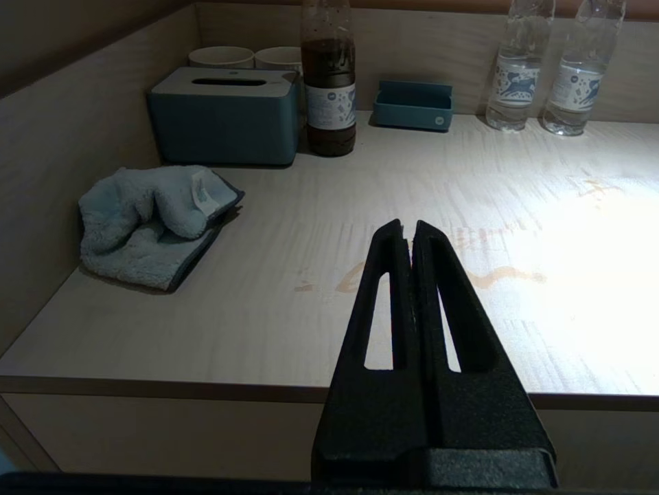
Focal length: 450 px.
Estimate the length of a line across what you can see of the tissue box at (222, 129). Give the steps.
Actual size ≈ 12.0 cm
Edge pixels: (222, 165), (224, 68)
Size in pixels = sqrt((224 - 222)^2 + (165 - 68)^2) = 97 px
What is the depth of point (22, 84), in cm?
32.3
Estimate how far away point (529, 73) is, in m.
0.620
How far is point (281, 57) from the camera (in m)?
0.627
